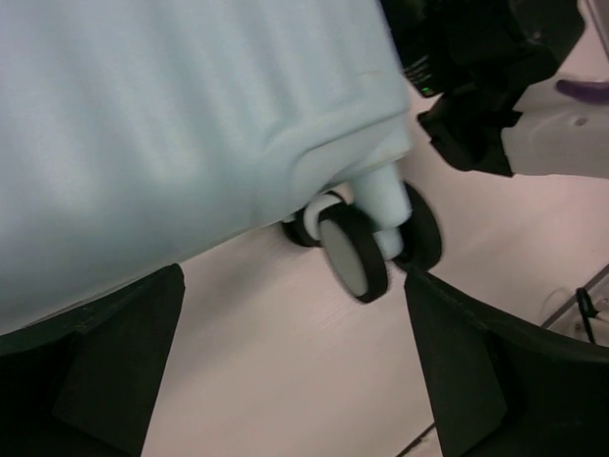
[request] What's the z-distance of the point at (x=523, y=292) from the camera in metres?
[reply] ~0.483 metres
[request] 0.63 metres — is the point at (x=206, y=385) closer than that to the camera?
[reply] yes
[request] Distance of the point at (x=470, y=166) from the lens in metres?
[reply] ~0.302 metres
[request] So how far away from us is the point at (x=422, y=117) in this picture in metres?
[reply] ~0.311 metres
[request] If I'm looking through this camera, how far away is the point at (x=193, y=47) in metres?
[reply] ~0.125 metres
